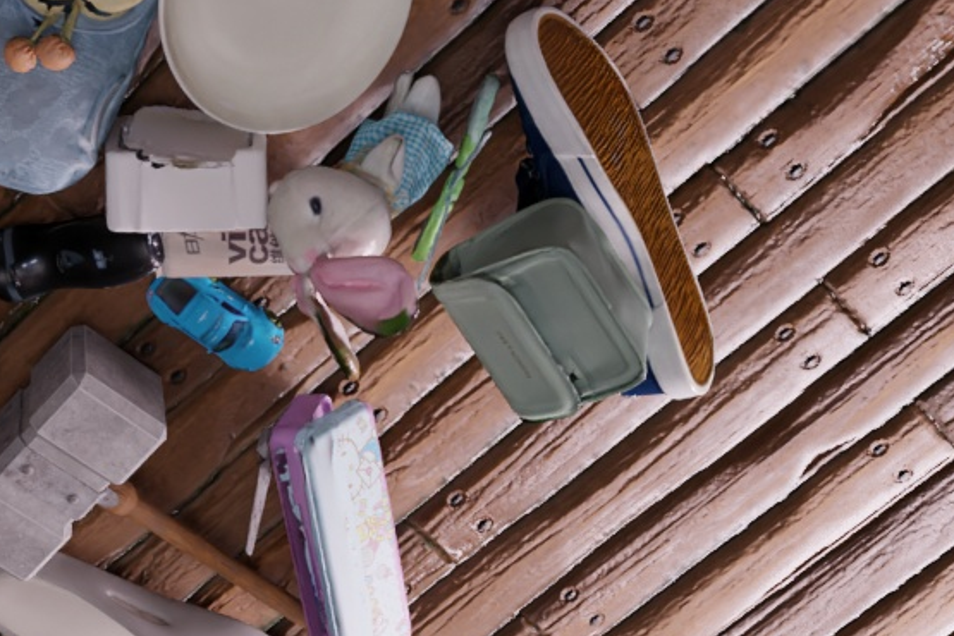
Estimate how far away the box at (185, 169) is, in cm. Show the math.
Edge pixels: (105, 167), (267, 167)
Real size ≈ 10.6 cm
Size in pixels = 267 - 105 = 162 px
Focal length ≈ 1580 px
Distance = focal length × real size / size in pixels = 1580 × 10.6 / 162 = 103.4 cm
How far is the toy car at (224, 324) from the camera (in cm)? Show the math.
Edge pixels: (155, 278), (275, 358)
Real size ≈ 10.1 cm
Size in pixels = √((275 - 155)² + (358 - 278)²) = 144 px
Distance = focal length × real size / size in pixels = 1580 × 10.1 / 144 = 110.8 cm
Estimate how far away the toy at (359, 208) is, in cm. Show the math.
Edge pixels: (433, 76), (350, 378)
Real size ≈ 19.9 cm
Size in pixels = √((433 - 350)² + (378 - 76)²) = 313 px
Distance = focal length × real size / size in pixels = 1580 × 19.9 / 313 = 100.5 cm
